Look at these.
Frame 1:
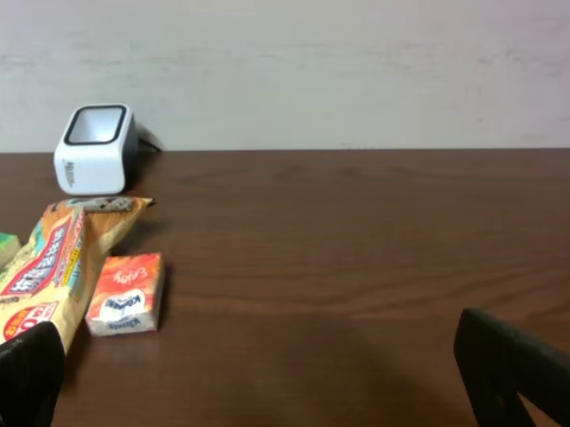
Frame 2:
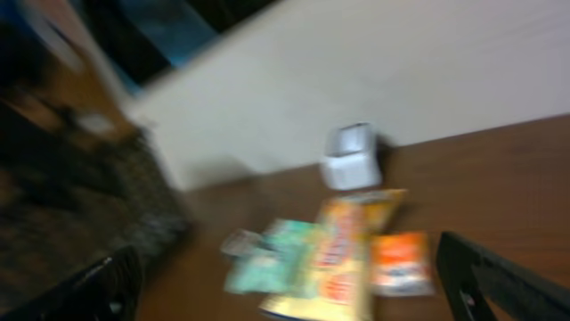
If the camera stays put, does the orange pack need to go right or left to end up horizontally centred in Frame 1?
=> right
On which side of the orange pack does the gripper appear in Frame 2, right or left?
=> left
